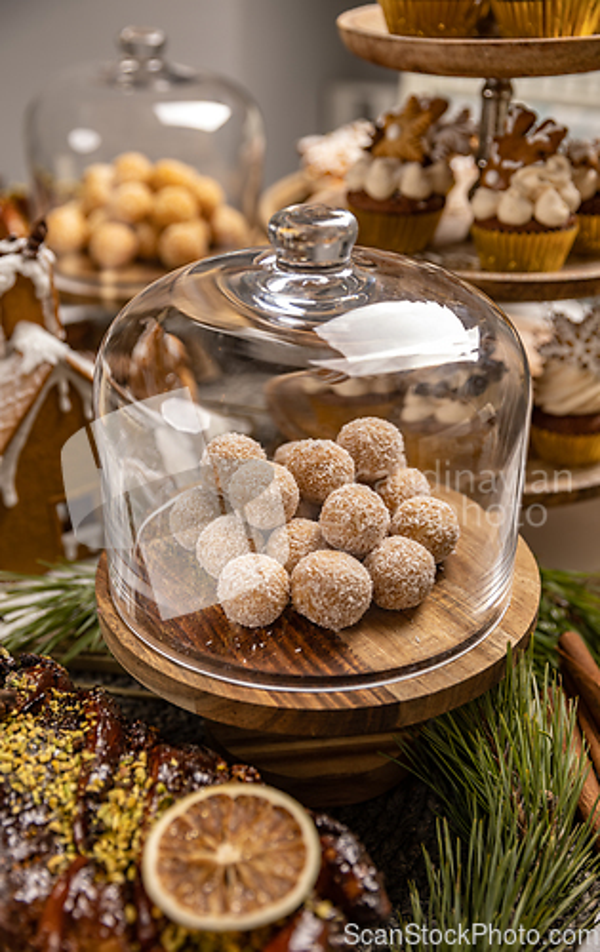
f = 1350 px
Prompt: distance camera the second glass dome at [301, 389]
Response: 76.0 centimetres

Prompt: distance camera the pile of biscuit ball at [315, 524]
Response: 70.3 centimetres

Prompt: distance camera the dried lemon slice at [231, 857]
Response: 55.2 centimetres

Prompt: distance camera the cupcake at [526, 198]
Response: 87.1 centimetres

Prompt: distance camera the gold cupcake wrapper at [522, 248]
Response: 87.7 centimetres

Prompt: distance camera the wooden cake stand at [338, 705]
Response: 63.2 centimetres

